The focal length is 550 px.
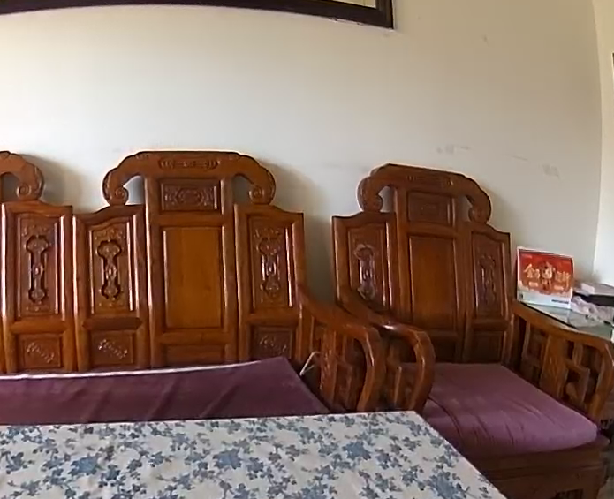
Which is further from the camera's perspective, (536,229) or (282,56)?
(536,229)

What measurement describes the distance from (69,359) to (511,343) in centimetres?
150.2

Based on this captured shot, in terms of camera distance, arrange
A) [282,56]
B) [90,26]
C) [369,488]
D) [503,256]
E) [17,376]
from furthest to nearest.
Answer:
[503,256] > [282,56] > [90,26] > [17,376] > [369,488]

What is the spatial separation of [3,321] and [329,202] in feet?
3.608

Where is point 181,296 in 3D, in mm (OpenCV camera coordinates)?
(-374, 138, 1593)

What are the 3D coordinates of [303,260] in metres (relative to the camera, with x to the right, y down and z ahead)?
(-0.011, 0.033, 1.725)

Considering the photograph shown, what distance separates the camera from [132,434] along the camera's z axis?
0.872 metres

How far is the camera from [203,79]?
65.55 inches

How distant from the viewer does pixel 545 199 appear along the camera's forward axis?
6.784 feet

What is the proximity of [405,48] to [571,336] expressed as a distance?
1086mm

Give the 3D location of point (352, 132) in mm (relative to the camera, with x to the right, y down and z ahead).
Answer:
(164, -399, 1820)

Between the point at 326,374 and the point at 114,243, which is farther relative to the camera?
the point at 114,243

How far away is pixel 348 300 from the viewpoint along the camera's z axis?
1.721m

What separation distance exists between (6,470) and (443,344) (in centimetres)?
146.8

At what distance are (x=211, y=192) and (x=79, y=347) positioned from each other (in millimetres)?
617

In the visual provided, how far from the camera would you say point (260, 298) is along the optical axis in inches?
65.52

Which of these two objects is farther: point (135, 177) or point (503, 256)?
point (503, 256)

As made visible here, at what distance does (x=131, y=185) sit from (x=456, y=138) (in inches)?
45.17

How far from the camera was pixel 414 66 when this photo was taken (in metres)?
1.865

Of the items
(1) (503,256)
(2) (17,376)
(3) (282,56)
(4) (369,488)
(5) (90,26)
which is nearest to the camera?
(4) (369,488)

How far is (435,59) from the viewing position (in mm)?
1886

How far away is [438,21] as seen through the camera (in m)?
1.879

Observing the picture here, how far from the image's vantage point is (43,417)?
1123mm
